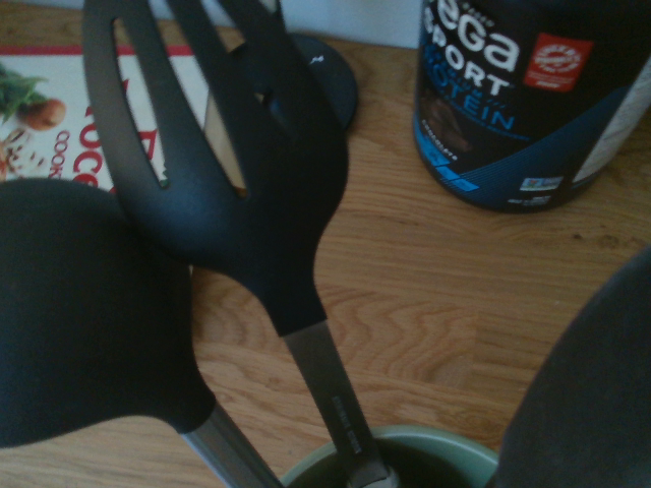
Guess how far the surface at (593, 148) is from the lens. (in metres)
0.314
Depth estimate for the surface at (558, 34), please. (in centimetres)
23.4
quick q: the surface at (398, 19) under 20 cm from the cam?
No.
